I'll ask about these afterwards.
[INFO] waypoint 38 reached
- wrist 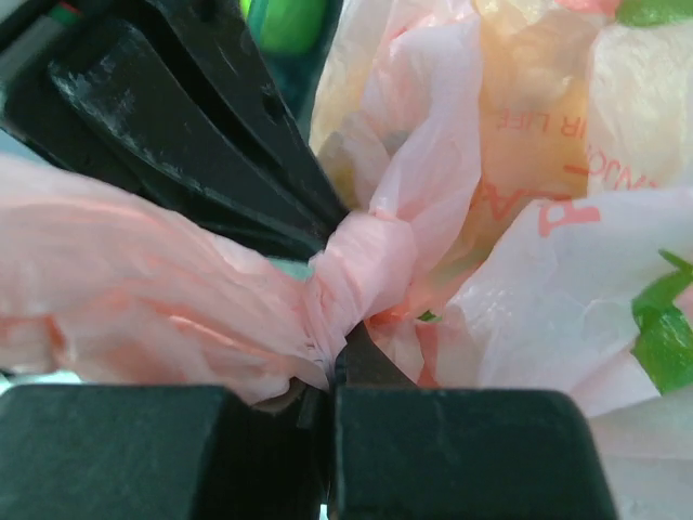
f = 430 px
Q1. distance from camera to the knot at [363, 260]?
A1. 127 millimetres

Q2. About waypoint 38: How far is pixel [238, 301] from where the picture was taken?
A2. 89 millimetres

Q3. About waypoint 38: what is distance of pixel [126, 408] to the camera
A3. 33 millimetres

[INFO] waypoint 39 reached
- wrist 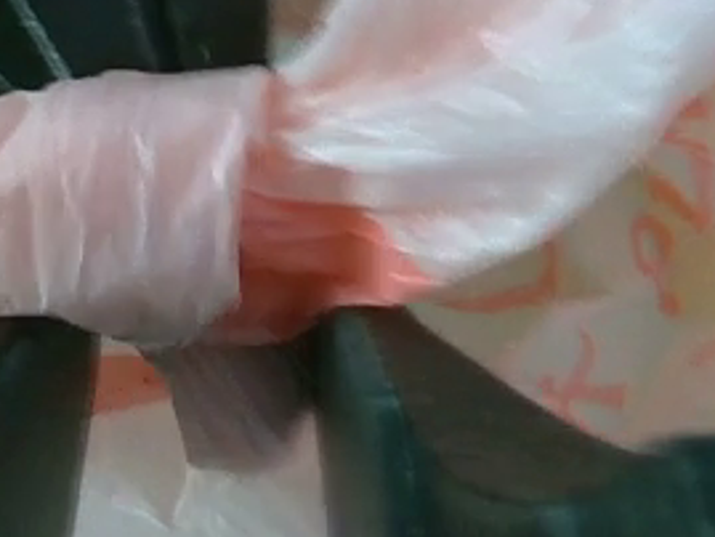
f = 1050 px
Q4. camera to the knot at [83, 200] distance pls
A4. 111 millimetres

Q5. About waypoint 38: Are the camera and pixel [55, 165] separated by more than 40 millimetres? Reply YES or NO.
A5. YES

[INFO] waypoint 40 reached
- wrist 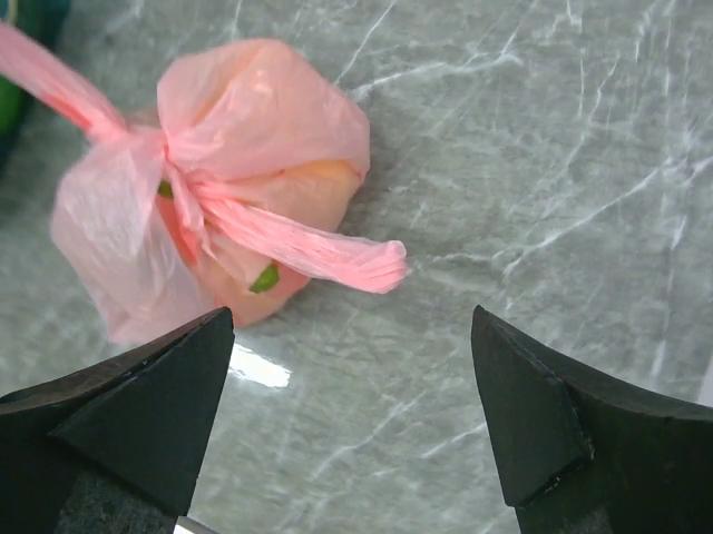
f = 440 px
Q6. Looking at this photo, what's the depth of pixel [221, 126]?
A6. 293 millimetres

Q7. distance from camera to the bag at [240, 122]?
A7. 294 millimetres

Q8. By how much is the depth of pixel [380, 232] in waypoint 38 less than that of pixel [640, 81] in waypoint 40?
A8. 257 millimetres

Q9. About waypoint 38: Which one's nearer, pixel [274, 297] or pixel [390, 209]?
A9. pixel [274, 297]

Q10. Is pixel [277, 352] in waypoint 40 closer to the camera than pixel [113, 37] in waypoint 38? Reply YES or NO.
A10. NO

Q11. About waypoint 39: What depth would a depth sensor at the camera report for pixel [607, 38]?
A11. 115 millimetres

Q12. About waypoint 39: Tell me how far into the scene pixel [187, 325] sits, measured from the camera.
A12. 117 millimetres

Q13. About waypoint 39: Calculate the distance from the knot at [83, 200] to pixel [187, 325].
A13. 18 millimetres

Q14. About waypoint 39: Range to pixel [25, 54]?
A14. 143 millimetres

